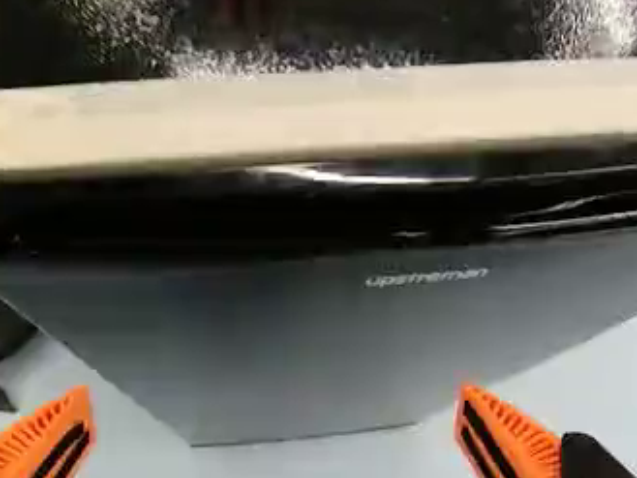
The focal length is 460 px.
The distance from the camera to point (225, 124) is 22.3 cm.
The range from the camera to point (68, 122) is 21.2 cm.
Taking depth into account, point (260, 391) and point (68, 122) are 34.6 cm apart.
The range from the camera to point (372, 328) is 33.4 cm.
The estimated distance from point (620, 362) to point (372, 328) is 97.7 cm.
From point (225, 124) to point (12, 347) it is 84.4 cm.
